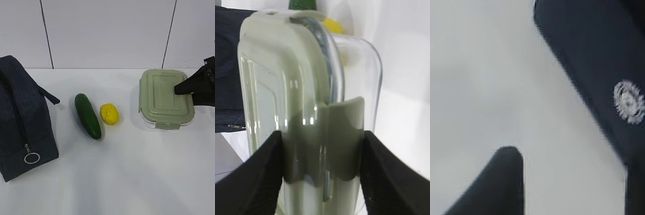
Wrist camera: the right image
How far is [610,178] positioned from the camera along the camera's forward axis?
0.384 m

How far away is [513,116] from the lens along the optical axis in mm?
392

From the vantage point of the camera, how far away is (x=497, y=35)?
0.428 m

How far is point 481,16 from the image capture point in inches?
17.15

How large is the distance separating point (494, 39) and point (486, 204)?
1.125 feet

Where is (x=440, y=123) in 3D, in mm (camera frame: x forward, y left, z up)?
(378, 70, -11)

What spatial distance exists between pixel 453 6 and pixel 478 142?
0.129 metres

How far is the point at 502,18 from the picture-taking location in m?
0.439

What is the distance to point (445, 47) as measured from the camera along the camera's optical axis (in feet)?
1.354

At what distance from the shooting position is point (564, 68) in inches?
16.77

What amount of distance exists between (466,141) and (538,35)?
11.7 centimetres

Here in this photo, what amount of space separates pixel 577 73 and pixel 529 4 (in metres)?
0.086

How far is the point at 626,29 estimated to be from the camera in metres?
0.345

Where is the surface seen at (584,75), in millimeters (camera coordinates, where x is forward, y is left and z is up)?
(405, -37, 25)

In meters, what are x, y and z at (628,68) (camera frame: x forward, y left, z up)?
(0.355, -0.064, 0.027)

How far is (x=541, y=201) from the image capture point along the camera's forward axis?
364 mm

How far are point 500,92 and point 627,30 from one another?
0.115 meters

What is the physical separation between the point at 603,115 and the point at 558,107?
1.44 inches
